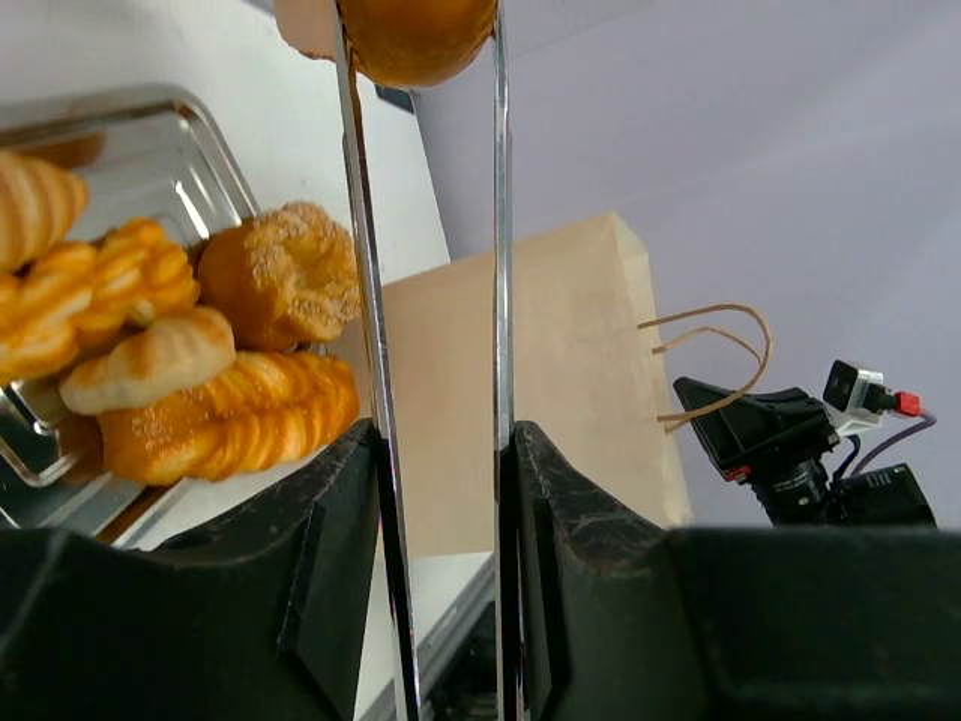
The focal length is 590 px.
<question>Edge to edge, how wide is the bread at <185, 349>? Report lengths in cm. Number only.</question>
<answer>4.0</answer>
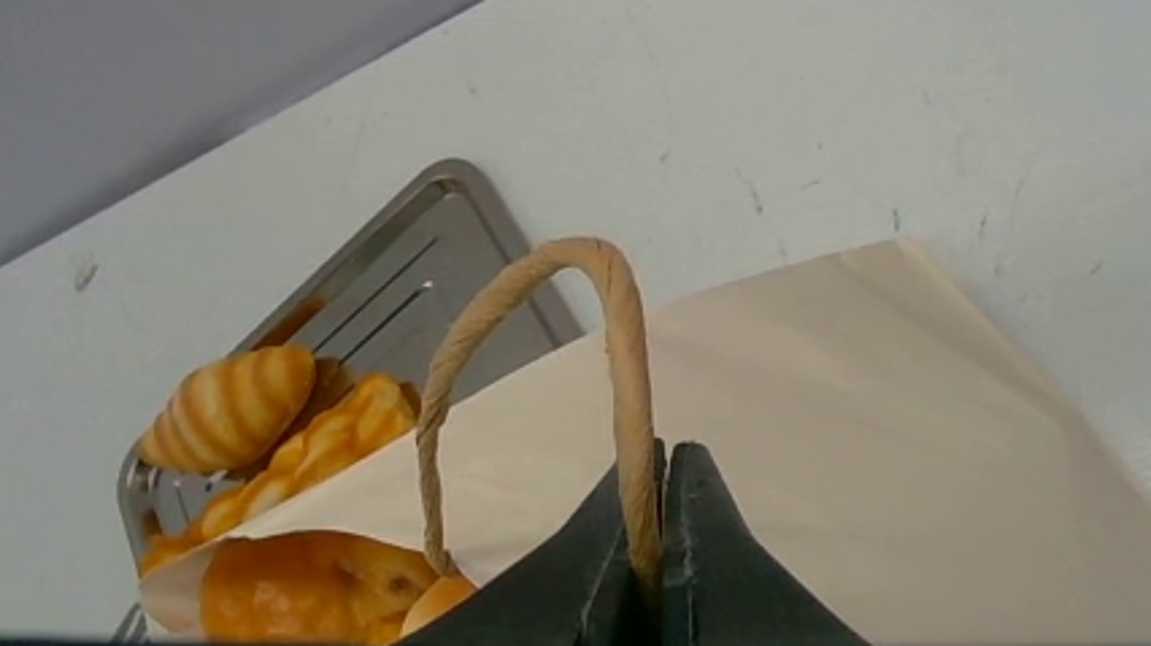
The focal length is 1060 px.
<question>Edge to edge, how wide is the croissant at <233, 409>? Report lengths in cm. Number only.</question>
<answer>6.8</answer>
